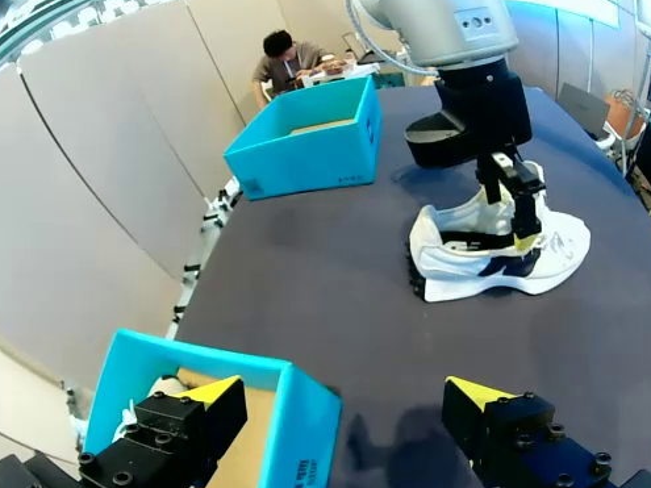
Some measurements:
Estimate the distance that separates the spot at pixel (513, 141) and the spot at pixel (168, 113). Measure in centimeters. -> approximately 214.0 centimeters
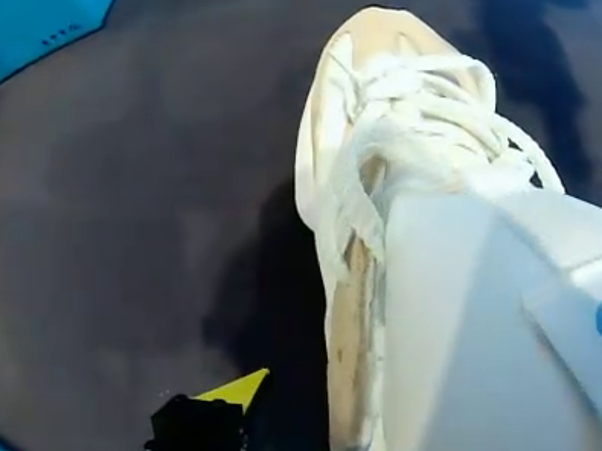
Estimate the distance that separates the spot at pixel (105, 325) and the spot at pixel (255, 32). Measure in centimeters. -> approximately 22.2 centimeters
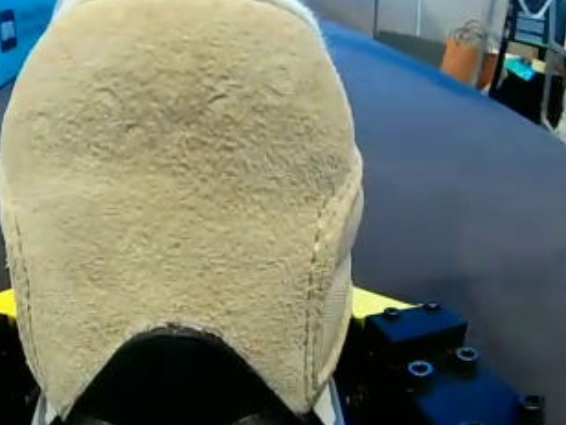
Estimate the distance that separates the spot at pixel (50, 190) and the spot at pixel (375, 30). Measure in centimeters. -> approximately 227.3 centimeters
